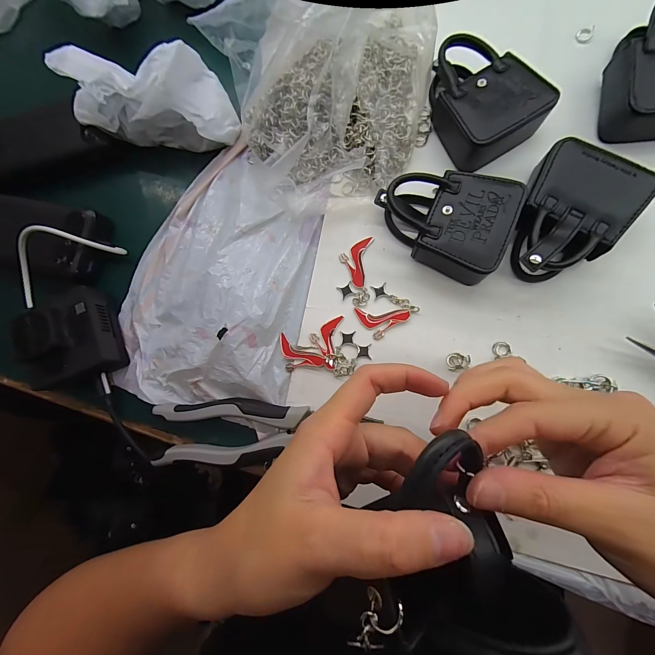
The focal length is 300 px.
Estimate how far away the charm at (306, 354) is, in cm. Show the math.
Endpoints: (283, 356), (323, 356)
True size ≈ 3.6 cm
Size in pixels = 323 - 283 = 40 px
Depth = focal length × true size / size in pixels = 300 × 3.6 / 40 = 27.0 cm
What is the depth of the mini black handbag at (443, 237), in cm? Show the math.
Endpoints: (374, 202), (524, 202)
True size ≈ 12.2 cm
Size in pixels = 524 - 374 = 150 px
Depth = focal length × true size / size in pixels = 300 × 12.2 / 150 = 24.4 cm
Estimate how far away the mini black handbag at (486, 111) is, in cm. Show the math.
Endpoints: (439, 47), (540, 125)
True size ≈ 10.6 cm
Size in pixels = √((540 - 439)² + (125 - 47)²) = 128 px
Depth = focal length × true size / size in pixels = 300 × 10.6 / 128 = 24.8 cm
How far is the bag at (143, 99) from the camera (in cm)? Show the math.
Endpoints: (44, 55), (238, 135)
True size ≈ 18.9 cm
Size in pixels = √((238 - 44)² + (135 - 55)²) = 210 px
Depth = focal length × true size / size in pixels = 300 × 18.9 / 210 = 27.0 cm
